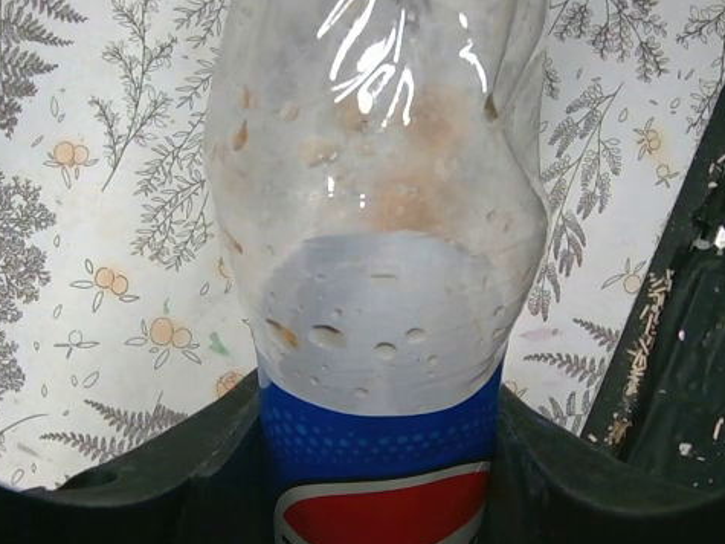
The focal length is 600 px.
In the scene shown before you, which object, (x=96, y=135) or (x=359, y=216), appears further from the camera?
(x=96, y=135)

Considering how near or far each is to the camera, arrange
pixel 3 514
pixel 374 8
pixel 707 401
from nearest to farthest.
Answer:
pixel 3 514 → pixel 374 8 → pixel 707 401

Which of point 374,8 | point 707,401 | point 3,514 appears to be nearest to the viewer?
point 3,514

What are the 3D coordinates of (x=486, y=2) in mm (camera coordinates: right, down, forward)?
(14, -31, 70)

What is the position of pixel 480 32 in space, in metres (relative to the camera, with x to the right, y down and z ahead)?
(0.014, -0.028, 0.070)

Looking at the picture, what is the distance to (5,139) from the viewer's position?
0.940 feet

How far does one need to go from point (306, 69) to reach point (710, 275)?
259 millimetres

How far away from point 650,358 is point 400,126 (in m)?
0.249

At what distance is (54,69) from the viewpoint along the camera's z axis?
28.5 cm

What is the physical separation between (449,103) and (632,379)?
0.246 m

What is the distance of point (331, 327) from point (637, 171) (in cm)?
23.4

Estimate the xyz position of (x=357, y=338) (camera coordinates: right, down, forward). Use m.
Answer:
(-0.001, 0.008, 0.076)

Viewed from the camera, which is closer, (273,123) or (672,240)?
(273,123)

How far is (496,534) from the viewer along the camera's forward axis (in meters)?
0.095

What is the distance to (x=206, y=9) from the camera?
28.0cm

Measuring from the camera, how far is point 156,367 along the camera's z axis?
0.919 feet

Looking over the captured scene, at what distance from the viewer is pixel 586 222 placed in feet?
0.875

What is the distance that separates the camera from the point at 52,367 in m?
0.284

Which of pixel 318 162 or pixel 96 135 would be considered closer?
pixel 318 162

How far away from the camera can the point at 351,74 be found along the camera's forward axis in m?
0.070

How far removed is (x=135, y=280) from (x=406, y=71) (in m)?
0.241

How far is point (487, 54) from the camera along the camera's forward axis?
0.231ft

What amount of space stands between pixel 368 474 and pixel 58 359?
0.246 m
